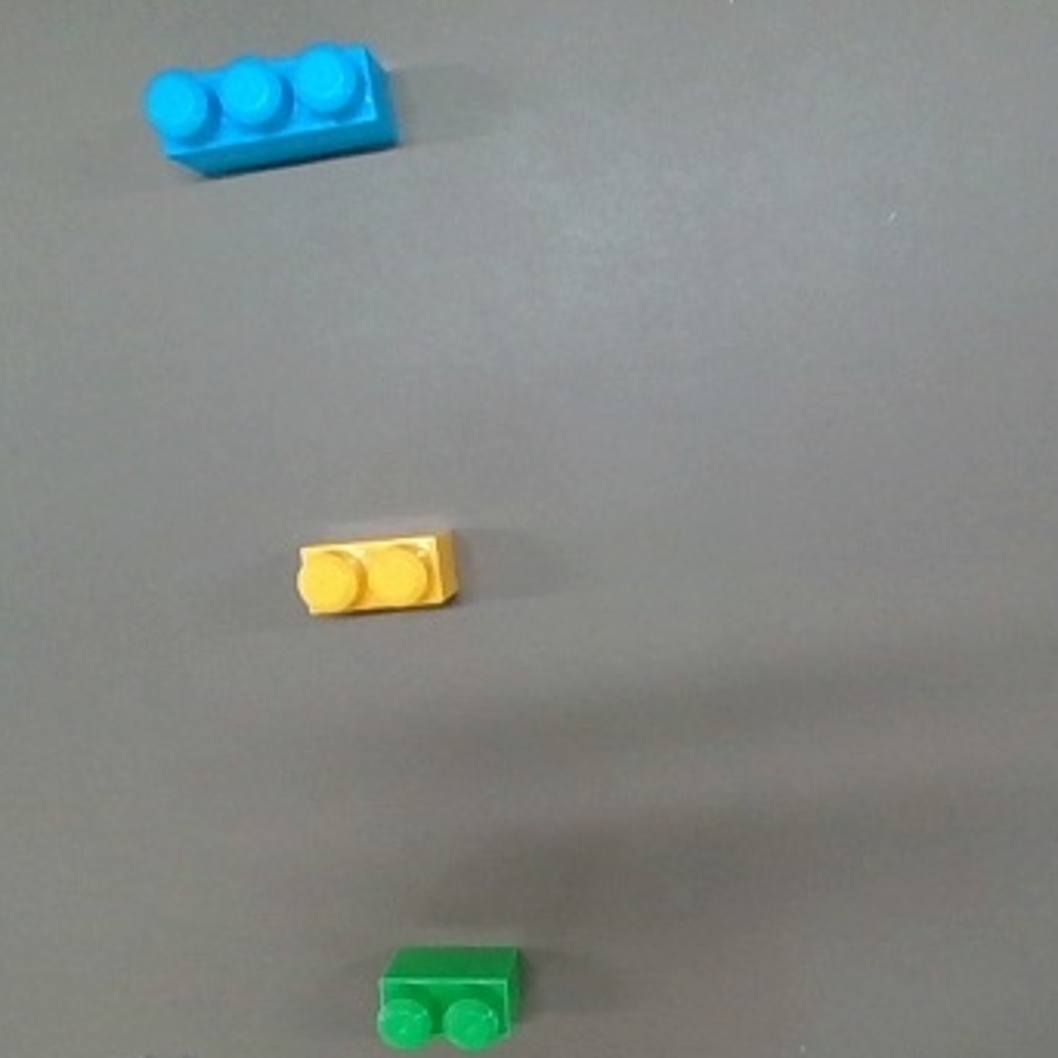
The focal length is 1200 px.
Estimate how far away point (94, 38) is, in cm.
53.7
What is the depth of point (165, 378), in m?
0.564
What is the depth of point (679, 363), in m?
0.557
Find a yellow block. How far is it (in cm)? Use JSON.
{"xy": [378, 573], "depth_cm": 53.5}
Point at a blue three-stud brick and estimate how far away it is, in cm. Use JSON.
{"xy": [267, 106], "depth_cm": 49.9}
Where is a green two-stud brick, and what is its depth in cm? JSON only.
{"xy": [450, 994], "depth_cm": 57.6}
